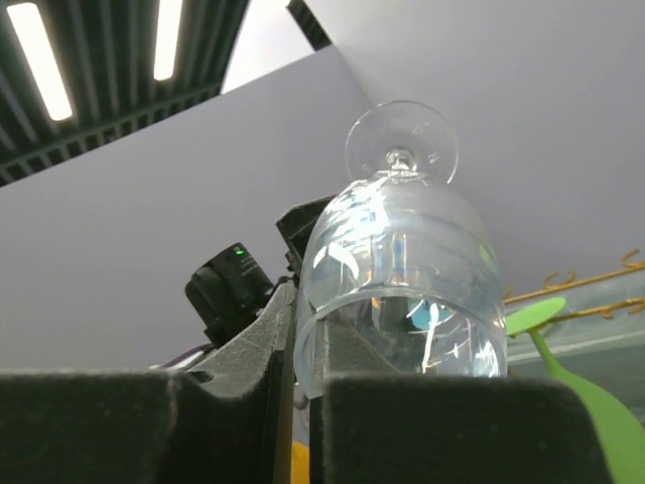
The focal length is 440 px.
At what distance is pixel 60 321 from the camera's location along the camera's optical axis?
2.678 ft

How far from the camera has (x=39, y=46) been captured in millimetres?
2327

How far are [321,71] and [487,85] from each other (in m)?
0.42

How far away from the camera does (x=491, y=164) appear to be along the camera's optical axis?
850 millimetres

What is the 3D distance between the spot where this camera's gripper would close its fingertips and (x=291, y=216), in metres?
0.17

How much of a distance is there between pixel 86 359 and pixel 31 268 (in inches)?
7.78

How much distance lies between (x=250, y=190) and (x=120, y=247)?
28.7 centimetres

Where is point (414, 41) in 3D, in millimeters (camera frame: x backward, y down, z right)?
(-866, -400, 185)

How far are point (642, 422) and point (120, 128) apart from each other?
3.95 m

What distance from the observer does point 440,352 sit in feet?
0.46

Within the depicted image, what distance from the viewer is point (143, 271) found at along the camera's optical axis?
2.857 ft

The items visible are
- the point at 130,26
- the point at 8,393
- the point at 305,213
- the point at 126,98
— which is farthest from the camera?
the point at 126,98

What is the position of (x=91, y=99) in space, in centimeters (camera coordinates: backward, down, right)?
(-310.0, -101.3, -164.3)

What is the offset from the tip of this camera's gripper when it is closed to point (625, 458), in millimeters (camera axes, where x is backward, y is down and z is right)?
(-195, 155, 247)

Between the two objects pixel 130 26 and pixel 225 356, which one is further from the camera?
pixel 130 26

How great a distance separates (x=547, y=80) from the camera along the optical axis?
0.68 meters

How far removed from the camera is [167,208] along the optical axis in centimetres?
90.4

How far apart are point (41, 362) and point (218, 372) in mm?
897

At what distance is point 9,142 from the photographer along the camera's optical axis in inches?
120.04

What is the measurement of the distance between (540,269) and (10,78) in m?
2.94

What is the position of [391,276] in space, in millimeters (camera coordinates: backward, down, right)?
(-124, 10, 20)

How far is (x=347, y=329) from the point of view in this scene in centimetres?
10.2

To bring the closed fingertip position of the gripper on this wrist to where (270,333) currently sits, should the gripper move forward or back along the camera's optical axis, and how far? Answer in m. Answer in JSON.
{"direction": "back", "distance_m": 0.051}

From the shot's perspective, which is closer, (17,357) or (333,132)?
(17,357)

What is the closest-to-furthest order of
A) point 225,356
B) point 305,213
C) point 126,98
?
1. point 225,356
2. point 305,213
3. point 126,98

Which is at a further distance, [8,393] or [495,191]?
[495,191]

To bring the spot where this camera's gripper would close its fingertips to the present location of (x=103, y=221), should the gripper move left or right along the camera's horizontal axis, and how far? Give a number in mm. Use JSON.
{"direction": "left", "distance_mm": 429}
